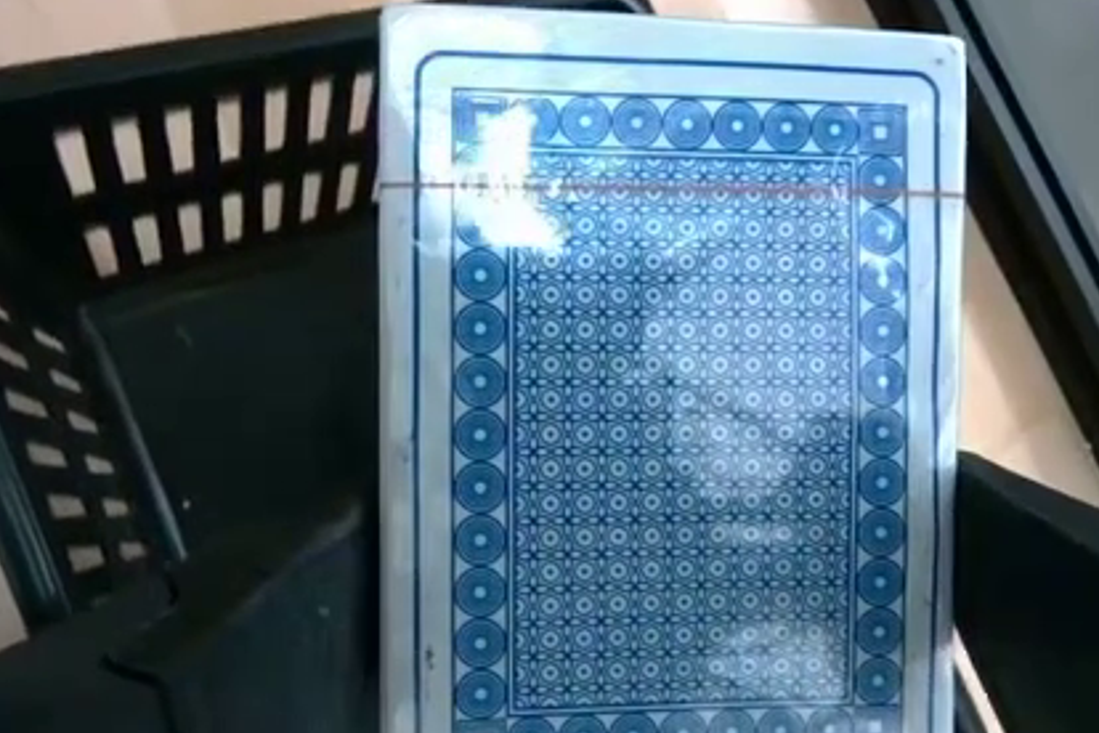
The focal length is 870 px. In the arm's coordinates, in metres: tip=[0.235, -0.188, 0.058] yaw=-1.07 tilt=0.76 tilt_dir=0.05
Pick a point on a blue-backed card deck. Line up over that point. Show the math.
Blue-backed card deck: pixel (664, 391)
Spot straight below the gripper: (680, 502)
Error right in the picture ≈ -0.008 m
Error up in the picture ≈ 0.010 m
Picture right, in the arm's axes = (cos(yaw), sin(yaw)) = (cos(-1.07), sin(-1.07)) = (0.480, -0.877)
Picture up, in the arm's axes = (-sin(yaw), cos(yaw)) = (0.877, 0.480)
Move = error right × picture right + error up × picture up = -0.008 × (0.480, -0.877) + 0.010 × (0.877, 0.480) = (0.005, 0.012) m
Goal = tip + move = (0.235, -0.188) + (0.005, 0.012) = (0.240, -0.176) m
Length of the move = √(0.005² + 0.012²) = 0.013 m
Lined up to begin with (within 0.02 m)? 0.013 < 0.02, so yes
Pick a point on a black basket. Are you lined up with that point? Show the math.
Black basket: pixel (157, 365)
Spot straight below the gripper: (680, 502)
Error right in the picture ≈ -0.068 m
Error up in the picture ≈ 0.029 m
Picture right, in the arm's axes = (cos(yaw), sin(yaw)) = (cos(-1.07), sin(-1.07)) = (0.480, -0.877)
Picture up, in the arm's axes = (-sin(yaw), cos(yaw)) = (0.877, 0.480)
Move = error right × picture right + error up × picture up = -0.068 × (0.480, -0.877) + 0.029 × (0.877, 0.480) = (-0.007, 0.074) m
Goal = tip + move = (0.235, -0.188) + (-0.007, 0.074) = (0.228, -0.114) m
Length of the move = √((-0.007)² + 0.074²) = 0.074 m
Lined up (within 0.02 m)? 0.074 ≥ 0.02, so no
